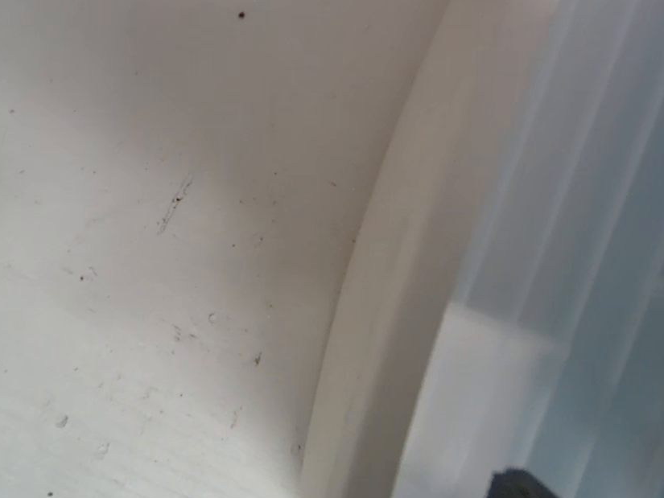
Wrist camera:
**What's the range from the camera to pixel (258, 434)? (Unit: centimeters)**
17.5 centimeters, roughly.

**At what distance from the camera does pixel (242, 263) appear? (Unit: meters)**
That's 0.163 meters.

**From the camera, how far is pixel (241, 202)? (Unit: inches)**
It's about 6.3 inches away.

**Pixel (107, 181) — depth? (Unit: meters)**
Looks like 0.146 meters.

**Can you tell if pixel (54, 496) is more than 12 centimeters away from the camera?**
Yes.

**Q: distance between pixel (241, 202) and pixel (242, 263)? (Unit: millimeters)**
Somewhere around 18 millimeters.

